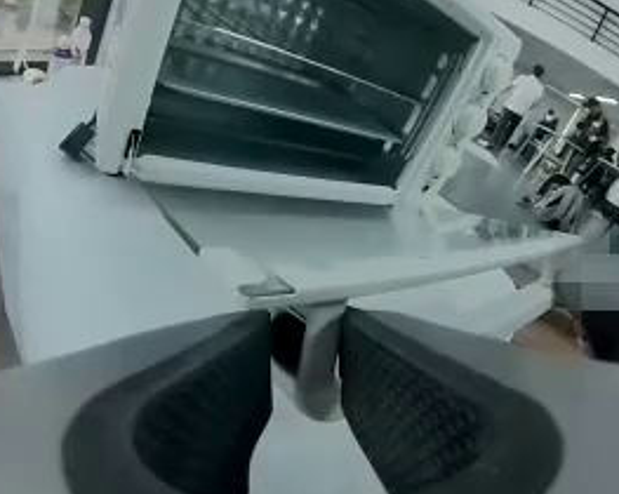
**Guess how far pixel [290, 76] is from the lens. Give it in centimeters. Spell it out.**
thirty centimetres

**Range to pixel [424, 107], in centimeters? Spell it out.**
forty centimetres

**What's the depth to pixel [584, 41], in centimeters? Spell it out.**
four hundred ninety centimetres

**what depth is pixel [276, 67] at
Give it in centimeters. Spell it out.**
twenty-nine centimetres

